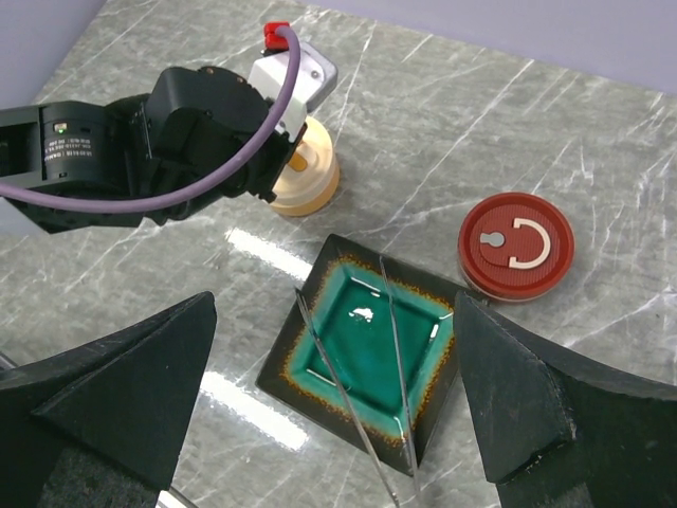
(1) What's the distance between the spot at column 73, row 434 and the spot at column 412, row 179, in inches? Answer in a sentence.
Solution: Taking depth into account, the spot at column 73, row 434 and the spot at column 412, row 179 are 20 inches apart.
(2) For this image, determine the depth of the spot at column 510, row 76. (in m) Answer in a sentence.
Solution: The depth of the spot at column 510, row 76 is 0.57 meters.
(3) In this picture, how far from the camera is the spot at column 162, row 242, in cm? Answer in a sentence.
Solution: The spot at column 162, row 242 has a depth from the camera of 60 centimeters.
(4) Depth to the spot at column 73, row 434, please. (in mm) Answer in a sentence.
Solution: The spot at column 73, row 434 lies at roughly 75 millimeters from the camera.
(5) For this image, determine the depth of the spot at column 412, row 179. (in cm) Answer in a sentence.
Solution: The spot at column 412, row 179 sits 55 centimeters from the camera.
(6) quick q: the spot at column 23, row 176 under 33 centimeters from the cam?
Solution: Yep.
